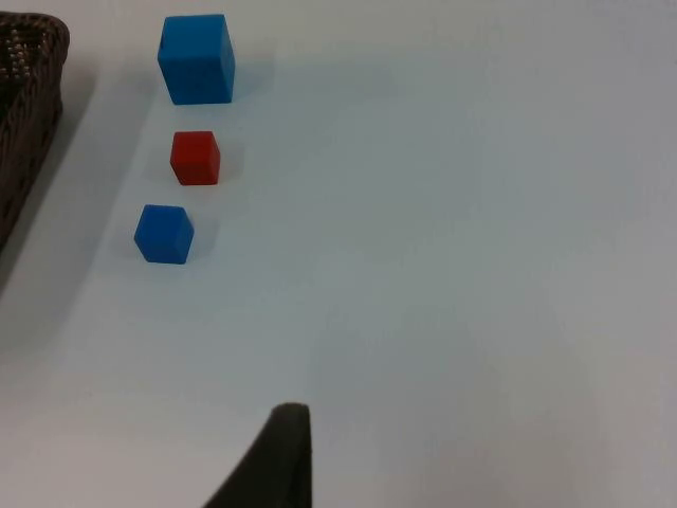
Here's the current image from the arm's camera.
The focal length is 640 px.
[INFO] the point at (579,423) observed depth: 38.7 cm
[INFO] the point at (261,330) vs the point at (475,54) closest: the point at (261,330)
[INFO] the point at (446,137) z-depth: 50.7 cm
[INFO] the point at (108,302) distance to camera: 45.0 cm
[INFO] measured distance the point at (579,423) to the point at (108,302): 31.7 cm
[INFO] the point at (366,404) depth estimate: 40.1 cm
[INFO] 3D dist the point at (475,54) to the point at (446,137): 9.4 cm
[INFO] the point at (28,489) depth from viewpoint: 38.1 cm
